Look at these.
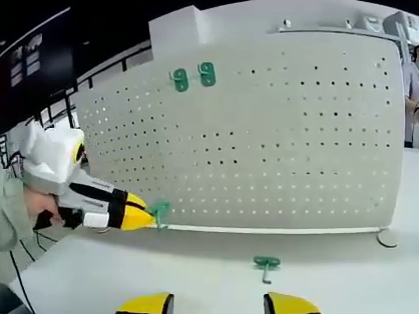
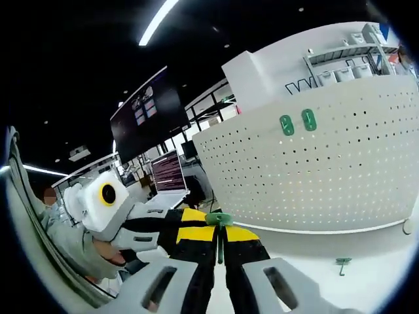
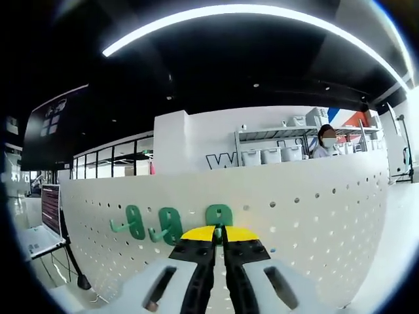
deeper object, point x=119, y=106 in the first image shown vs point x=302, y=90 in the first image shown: Point x=119, y=106 in the first image shown.
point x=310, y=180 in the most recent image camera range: 11.6 centimetres.
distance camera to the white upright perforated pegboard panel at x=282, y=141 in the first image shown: 34.3 centimetres.
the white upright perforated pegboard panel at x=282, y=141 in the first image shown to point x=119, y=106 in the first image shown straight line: 34.0 centimetres.
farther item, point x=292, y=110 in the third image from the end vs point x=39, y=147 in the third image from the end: Point x=292, y=110 in the third image from the end.
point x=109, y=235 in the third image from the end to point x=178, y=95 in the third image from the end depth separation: 10.5 centimetres.
